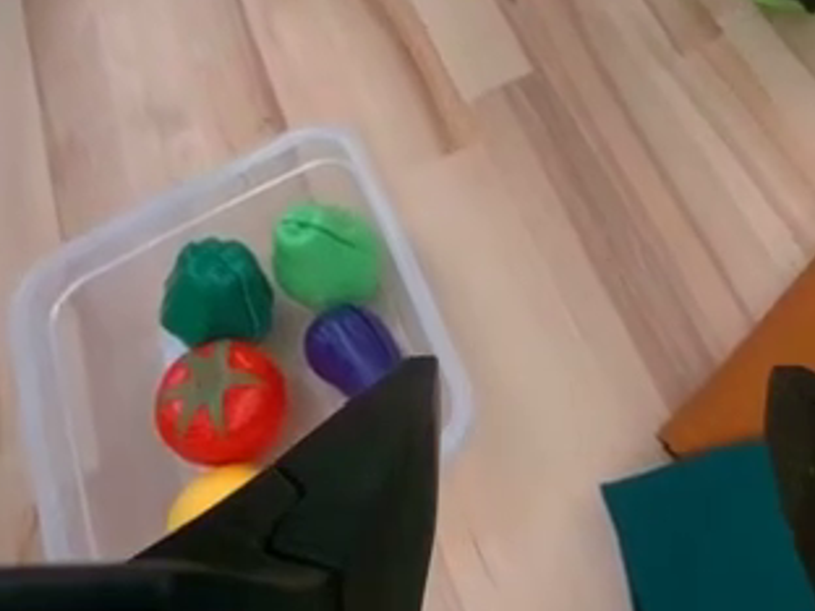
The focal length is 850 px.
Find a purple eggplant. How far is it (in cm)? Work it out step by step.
Location: (351, 351)
Edge pixels: (315, 373), (382, 322)
Span in the image = √((382 - 315)² + (373 - 322)²) = 84 px
True span ≈ 3.6 cm
Depth = focal length · true span / span in the image = 850 · 3.6 / 84 = 36.4 cm
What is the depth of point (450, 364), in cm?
31.8
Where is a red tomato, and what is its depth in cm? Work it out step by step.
Location: (223, 379)
Edge pixels: (158, 403), (286, 403)
Span in the image = 286 - 158 = 128 px
True span ≈ 5.2 cm
Depth = focal length · true span / span in the image = 850 · 5.2 / 128 = 34.5 cm
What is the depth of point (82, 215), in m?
0.468
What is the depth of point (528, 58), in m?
0.461
